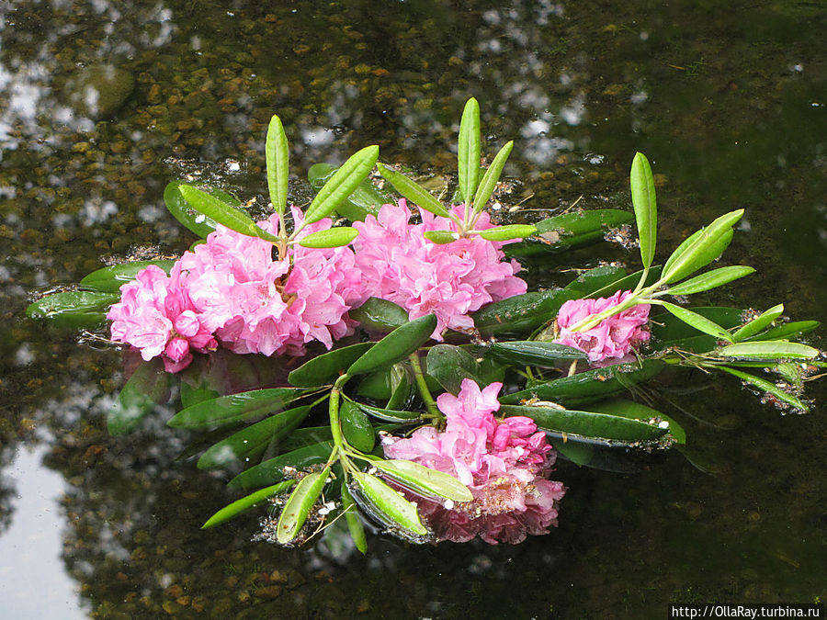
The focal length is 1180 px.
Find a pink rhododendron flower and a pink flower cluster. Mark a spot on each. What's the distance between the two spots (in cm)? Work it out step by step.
Pink rhododendron flower: at (485, 469), depth ≈ 84.8 cm
Pink flower cluster: at (239, 298), depth ≈ 87.7 cm
Difference in the image plane ≈ 21.8 cm
Depth difference = 87.7 - 84.8 = 2.9 cm
Straight-line distance = √(difference in the image plane² + depth difference²) = √(21.8² + 2.9²) = 22.0 cm
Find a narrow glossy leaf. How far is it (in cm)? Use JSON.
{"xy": [588, 385], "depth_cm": 90.5}
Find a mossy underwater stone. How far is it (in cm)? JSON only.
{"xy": [99, 90], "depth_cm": 124.5}
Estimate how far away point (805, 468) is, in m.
0.934
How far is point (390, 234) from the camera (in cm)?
91.4
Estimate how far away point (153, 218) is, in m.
1.114
